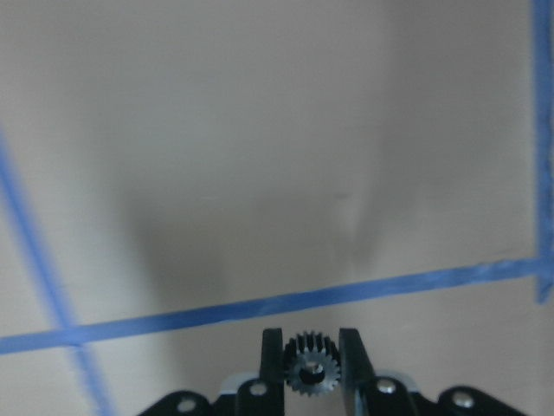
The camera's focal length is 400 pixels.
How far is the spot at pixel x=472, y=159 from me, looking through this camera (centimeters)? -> 19.6 cm.
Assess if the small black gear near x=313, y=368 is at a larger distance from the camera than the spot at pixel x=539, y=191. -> No.
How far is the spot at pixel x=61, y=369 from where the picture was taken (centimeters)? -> The depth is 22.9 cm.
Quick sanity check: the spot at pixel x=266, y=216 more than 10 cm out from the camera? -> Yes.
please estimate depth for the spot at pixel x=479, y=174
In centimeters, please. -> It's roughly 19.8 cm from the lens.
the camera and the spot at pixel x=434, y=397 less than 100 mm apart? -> No.
